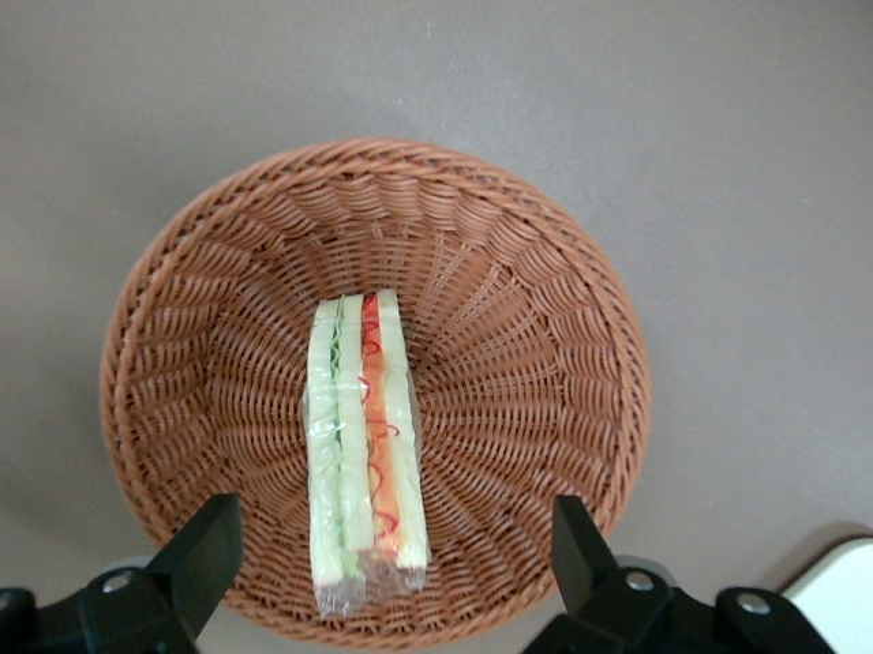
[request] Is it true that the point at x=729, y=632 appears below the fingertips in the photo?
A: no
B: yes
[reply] B: yes
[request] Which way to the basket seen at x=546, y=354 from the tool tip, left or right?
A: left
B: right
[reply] B: right
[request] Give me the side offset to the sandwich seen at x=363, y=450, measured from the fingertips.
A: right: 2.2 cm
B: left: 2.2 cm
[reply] B: left: 2.2 cm
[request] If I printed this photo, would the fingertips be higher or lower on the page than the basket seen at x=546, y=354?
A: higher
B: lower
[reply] B: lower
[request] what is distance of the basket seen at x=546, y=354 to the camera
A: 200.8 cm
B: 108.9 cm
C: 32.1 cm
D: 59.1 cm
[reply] C: 32.1 cm
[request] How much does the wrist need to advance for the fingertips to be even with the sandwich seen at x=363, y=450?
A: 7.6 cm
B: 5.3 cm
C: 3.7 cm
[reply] A: 7.6 cm
